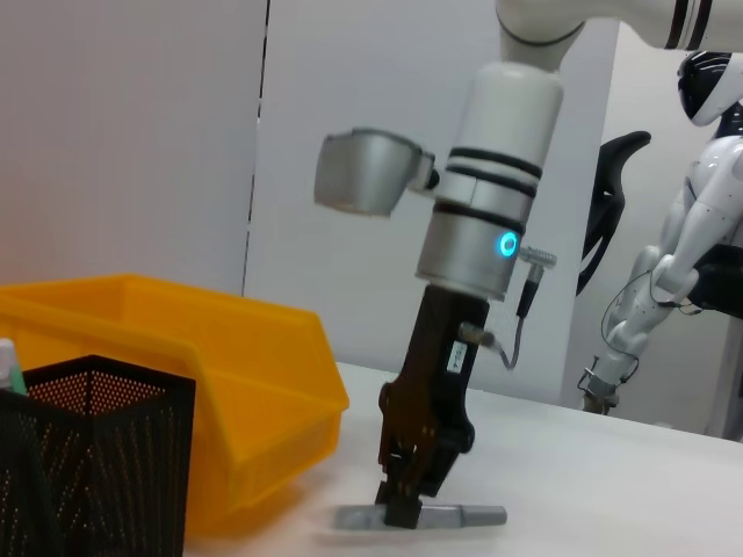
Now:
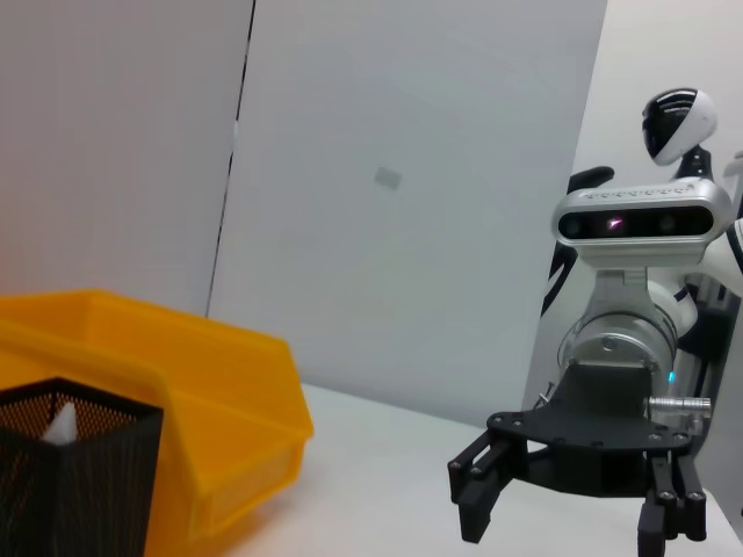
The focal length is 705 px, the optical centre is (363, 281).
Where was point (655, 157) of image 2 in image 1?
[693, 117]
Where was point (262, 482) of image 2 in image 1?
[300, 453]
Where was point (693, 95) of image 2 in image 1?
[729, 53]
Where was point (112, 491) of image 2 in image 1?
[148, 462]
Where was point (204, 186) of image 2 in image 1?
[232, 168]
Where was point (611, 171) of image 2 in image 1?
[647, 135]
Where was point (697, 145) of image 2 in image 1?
[736, 103]
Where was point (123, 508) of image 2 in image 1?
[161, 480]
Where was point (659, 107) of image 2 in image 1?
[695, 65]
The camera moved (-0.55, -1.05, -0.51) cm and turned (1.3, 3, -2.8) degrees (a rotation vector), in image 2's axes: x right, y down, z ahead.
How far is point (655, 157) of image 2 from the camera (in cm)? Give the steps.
Same point in image 1: (693, 117)
Lens distortion: small
Without the rotation = (693, 117) rotated by (-1.3, -3, 2.8) degrees = (655, 152)
Disparity in y = 152 - 157 = -5 px, too small to triangulate
Depth by eye ≈ 189.8 cm
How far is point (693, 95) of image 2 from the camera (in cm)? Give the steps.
Same point in image 1: (729, 53)
Lens distortion: small
Without the rotation = (729, 53) rotated by (-1.3, -3, 2.8) degrees = (691, 93)
Disparity in x = 691 - 693 = -2 px, too small to triangulate
Depth by eye ≈ 183.9 cm
